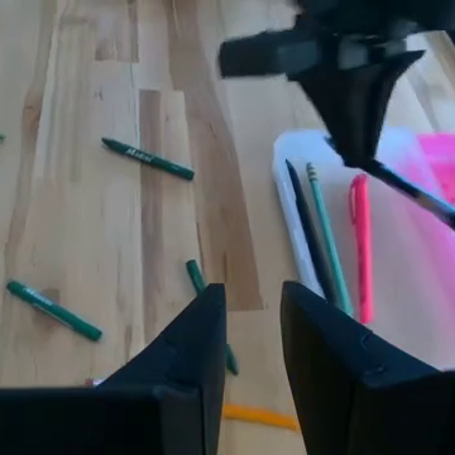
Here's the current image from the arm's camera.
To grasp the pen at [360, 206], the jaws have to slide right.
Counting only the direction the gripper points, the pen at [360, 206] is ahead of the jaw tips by 24.3 cm.
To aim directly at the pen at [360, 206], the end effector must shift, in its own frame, down.
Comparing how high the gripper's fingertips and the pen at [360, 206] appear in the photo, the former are lower.
